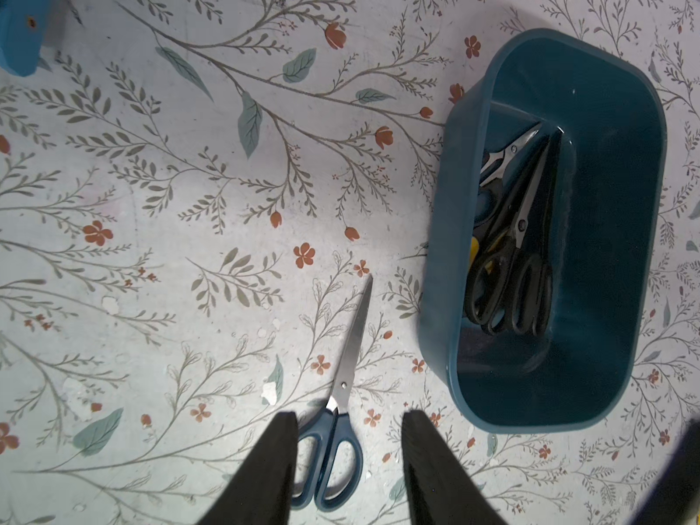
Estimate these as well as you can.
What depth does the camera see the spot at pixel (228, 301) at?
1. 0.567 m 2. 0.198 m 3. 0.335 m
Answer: 2
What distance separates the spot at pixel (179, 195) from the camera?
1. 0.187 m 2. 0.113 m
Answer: 1
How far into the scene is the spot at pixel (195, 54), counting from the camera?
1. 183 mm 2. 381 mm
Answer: 1
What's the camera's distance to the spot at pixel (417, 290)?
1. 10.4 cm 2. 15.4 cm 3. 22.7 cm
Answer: 3
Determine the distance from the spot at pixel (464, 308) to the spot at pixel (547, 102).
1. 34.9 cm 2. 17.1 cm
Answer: 2
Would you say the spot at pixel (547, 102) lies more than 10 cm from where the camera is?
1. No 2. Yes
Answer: 2
